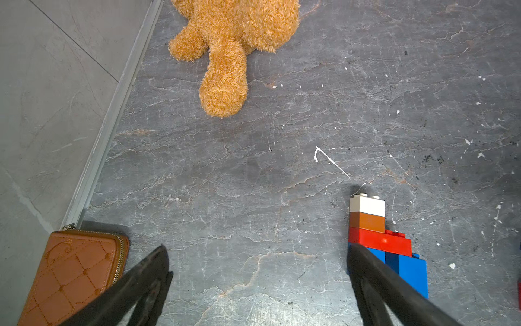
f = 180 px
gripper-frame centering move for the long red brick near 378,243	right: 0.148 m / down: 0.104 m
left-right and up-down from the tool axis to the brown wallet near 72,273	left: 0.235 m / down: 0.139 m
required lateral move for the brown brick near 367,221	right
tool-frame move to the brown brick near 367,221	right: 0.137 m / down: 0.087 m / forward: 0.111 m
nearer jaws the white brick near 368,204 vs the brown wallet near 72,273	the white brick
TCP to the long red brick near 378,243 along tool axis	0.094 m
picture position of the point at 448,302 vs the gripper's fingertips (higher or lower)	lower
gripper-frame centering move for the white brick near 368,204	right: 0.142 m / down: 0.073 m
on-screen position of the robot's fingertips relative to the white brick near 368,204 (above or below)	below
